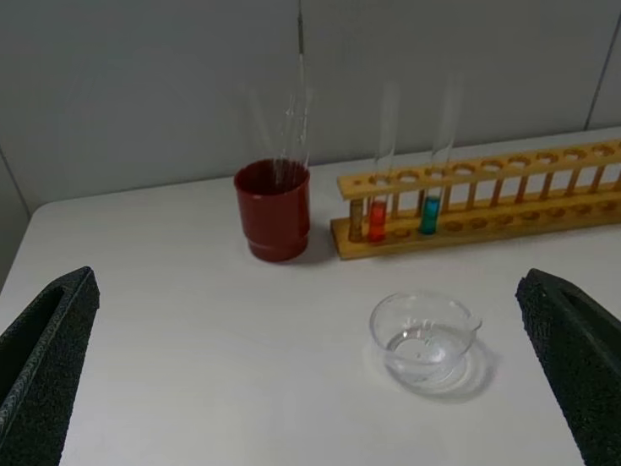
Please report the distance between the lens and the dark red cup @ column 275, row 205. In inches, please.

21.9 in.

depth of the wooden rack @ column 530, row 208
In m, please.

0.601 m.

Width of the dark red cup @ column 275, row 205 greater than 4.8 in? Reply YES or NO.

NO.

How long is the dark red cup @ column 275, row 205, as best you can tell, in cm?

11.1 cm.

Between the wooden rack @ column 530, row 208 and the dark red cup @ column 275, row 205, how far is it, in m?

0.287 m.

